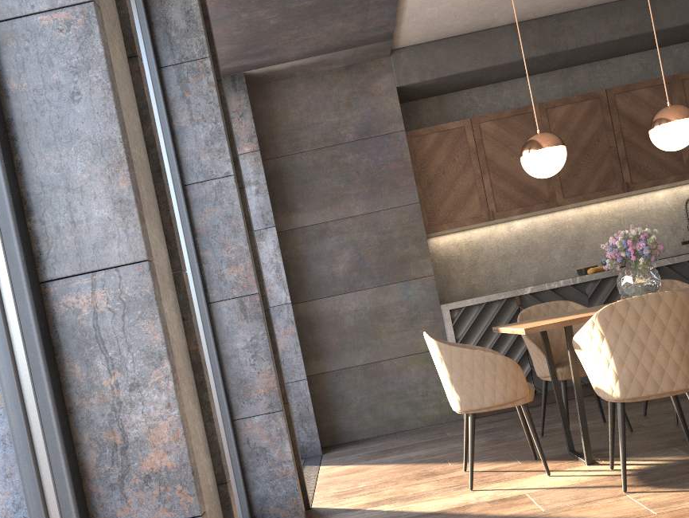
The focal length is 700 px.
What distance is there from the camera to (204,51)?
3626 millimetres

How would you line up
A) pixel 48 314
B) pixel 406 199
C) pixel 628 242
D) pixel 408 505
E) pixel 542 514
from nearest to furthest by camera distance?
pixel 48 314 < pixel 542 514 < pixel 408 505 < pixel 628 242 < pixel 406 199

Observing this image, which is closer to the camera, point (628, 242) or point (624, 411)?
point (624, 411)

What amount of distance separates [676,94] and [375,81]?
2.48 m

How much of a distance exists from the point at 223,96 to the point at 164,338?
102 inches

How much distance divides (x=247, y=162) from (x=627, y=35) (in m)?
3.22

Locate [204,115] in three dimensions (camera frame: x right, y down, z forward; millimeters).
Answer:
(-701, -706, 3597)

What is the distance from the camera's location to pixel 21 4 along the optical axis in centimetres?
167

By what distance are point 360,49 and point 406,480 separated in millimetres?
3339

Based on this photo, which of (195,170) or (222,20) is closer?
(195,170)

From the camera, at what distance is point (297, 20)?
4895mm

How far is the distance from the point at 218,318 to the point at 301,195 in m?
2.47

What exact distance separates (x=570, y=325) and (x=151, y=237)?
2.38m

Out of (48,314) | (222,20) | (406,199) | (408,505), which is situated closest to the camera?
(48,314)

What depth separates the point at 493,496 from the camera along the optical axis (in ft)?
10.9

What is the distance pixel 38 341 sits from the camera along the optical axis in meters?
1.54

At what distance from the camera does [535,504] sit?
10.1ft

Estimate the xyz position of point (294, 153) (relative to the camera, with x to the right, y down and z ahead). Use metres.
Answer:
(-0.41, -0.85, 5.86)

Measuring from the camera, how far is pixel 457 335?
564cm

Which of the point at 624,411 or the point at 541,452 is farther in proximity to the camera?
the point at 541,452

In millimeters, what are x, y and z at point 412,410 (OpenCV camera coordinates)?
(558, 1233, 5669)

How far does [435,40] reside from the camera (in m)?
5.93

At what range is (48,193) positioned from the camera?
163cm
